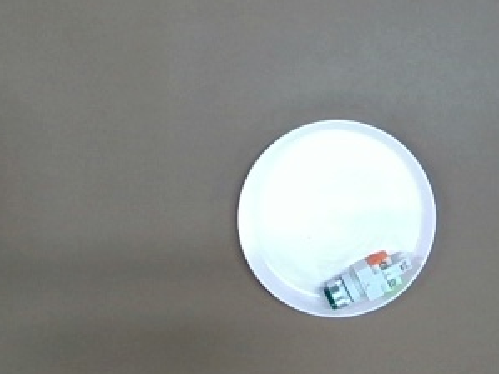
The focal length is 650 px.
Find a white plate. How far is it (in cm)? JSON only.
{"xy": [334, 192], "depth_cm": 61.4}
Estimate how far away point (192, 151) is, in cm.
61.9
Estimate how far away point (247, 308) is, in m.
0.626
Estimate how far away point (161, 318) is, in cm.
62.7
